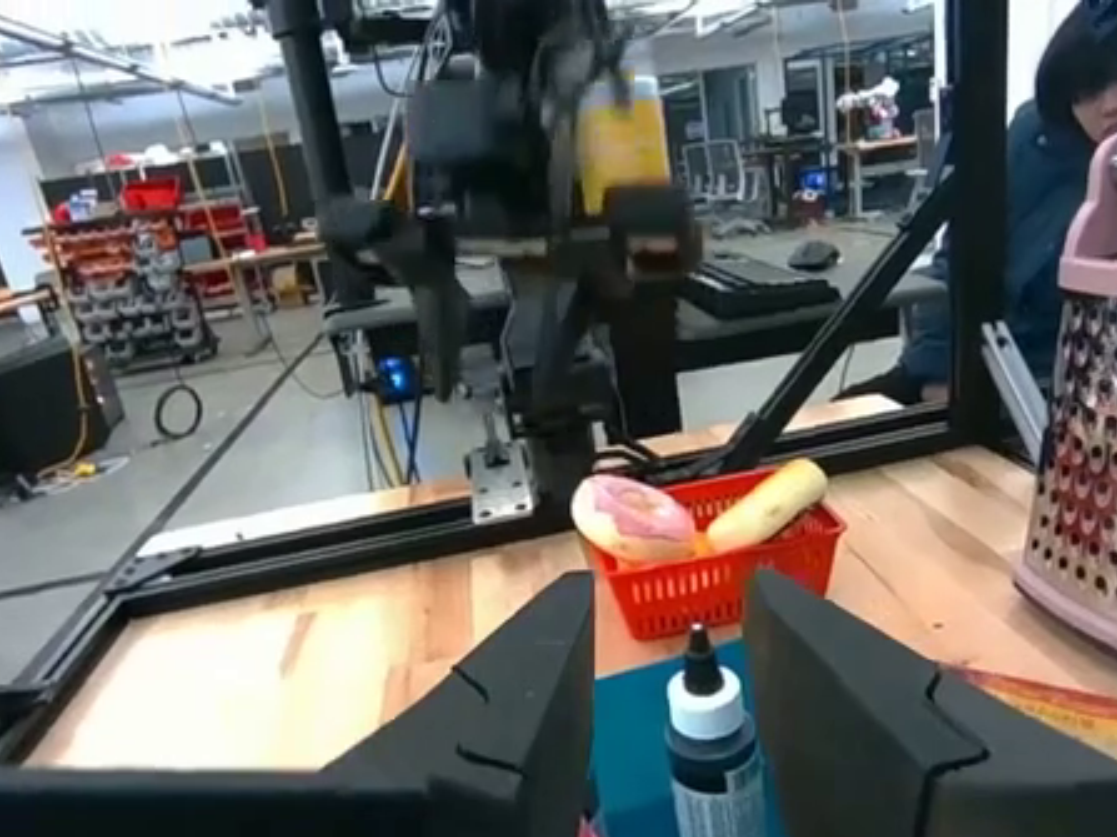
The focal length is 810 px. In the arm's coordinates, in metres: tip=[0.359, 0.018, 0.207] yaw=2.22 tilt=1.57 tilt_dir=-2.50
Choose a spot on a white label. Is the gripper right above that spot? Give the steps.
White label: at (720, 815)
Where the gripper would land: below the image
Error right in the image ~ 0.007 m
Error up in the image ~ 0.139 m
Image right, in the arm's axes = (cos(yaw), sin(yaw)) = (cos(2.22), sin(2.22)) = (-0.605, 0.797)
Image up, in the arm's axes = (-sin(yaw), cos(yaw)) = (-0.797, -0.605)
Move = error right * image right + error up * image up = 0.007 * (-0.605, 0.797) + 0.139 * (-0.797, -0.605) = (-0.115, -0.079) m
Target = tip + move = (0.359, 0.018) + (-0.115, -0.079) = (0.244, -0.061) m
Distance to move = sqrt((-0.115)**2 + (-0.079)**2) = 0.140 m
Lined up (within 0.02 m)? 0.140 >= 0.02, so no
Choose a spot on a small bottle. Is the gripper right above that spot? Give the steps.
Small bottle: at (713, 753)
Where the gripper would land: below the image
Error right in the image ~ 0.007 m
Error up in the image ~ 0.142 m
Image right, in the arm's axes = (cos(yaw), sin(yaw)) = (cos(2.22), sin(2.22)) = (-0.605, 0.797)
Image up, in the arm's axes = (-sin(yaw), cos(yaw)) = (-0.797, -0.605)
Move = error right * image right + error up * image up = 0.007 * (-0.605, 0.797) + 0.142 * (-0.797, -0.605) = (-0.117, -0.080) m
Target = tip + move = (0.359, 0.018) + (-0.117, -0.080) = (0.242, -0.062) m
Distance to move = sqrt((-0.117)**2 + (-0.080)**2) = 0.142 m
Lined up (within 0.02 m)? 0.142 >= 0.02, so no
